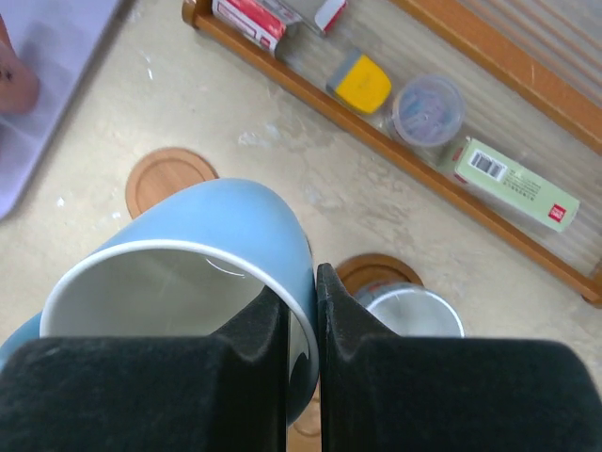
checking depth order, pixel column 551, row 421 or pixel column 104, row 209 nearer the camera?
pixel column 551, row 421
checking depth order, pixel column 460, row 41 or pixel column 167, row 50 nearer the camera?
pixel column 460, row 41
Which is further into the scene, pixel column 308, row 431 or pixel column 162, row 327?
pixel column 308, row 431
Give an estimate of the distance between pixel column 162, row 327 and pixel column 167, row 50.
30.3 cm
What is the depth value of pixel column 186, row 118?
35.8 cm
